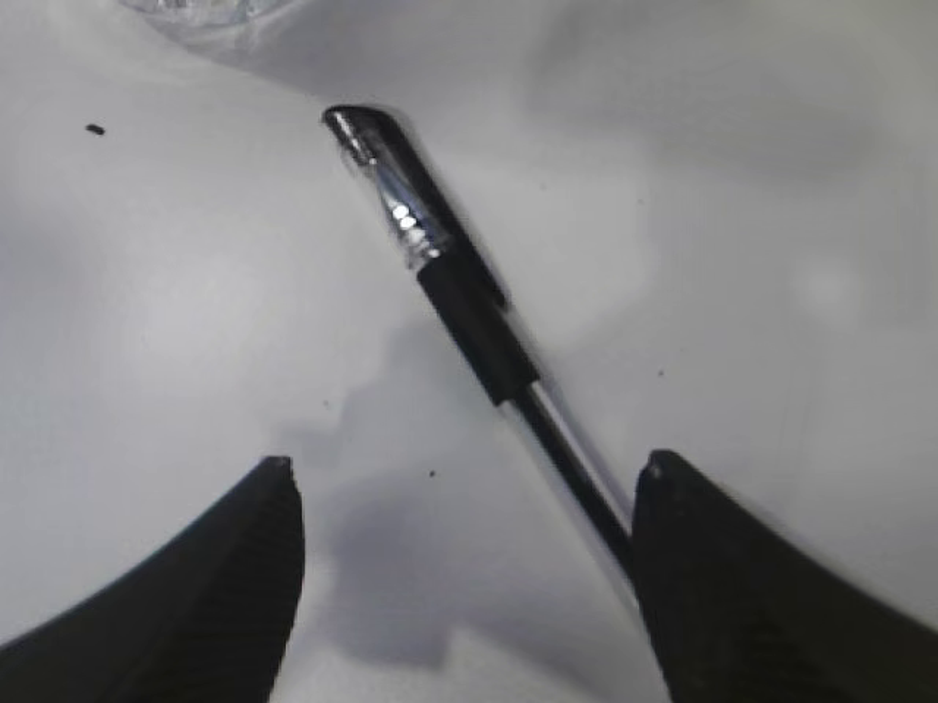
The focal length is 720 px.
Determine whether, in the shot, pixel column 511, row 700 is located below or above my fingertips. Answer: below
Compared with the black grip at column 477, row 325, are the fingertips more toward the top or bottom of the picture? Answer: bottom
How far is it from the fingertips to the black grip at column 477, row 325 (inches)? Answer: approximately 1.2 in
